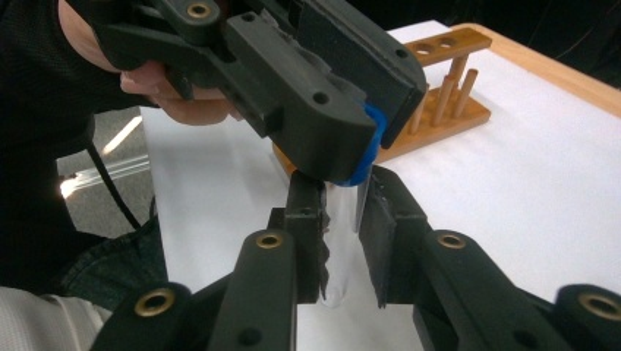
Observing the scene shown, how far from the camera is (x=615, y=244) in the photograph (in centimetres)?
25.4

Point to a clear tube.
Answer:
[340,242]

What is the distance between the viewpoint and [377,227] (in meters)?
0.08

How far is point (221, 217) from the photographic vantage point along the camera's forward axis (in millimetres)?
288

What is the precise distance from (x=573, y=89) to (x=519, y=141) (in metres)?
0.19

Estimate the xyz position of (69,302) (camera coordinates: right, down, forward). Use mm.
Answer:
(-204, 108, 268)

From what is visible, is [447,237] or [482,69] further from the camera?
[482,69]

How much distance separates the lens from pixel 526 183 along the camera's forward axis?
0.30m

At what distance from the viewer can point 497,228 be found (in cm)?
26.9

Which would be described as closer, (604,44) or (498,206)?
(498,206)

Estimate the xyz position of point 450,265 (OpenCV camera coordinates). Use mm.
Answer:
(27, 17, 61)

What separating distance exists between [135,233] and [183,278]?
0.439 ft

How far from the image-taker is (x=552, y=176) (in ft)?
1.00

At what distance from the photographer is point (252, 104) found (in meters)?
0.08

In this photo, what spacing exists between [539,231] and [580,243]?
29 mm

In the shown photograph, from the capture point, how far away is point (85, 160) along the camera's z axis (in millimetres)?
1315

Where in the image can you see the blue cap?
[369,146]

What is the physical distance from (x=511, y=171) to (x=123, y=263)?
392 millimetres

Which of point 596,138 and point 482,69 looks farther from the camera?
point 482,69
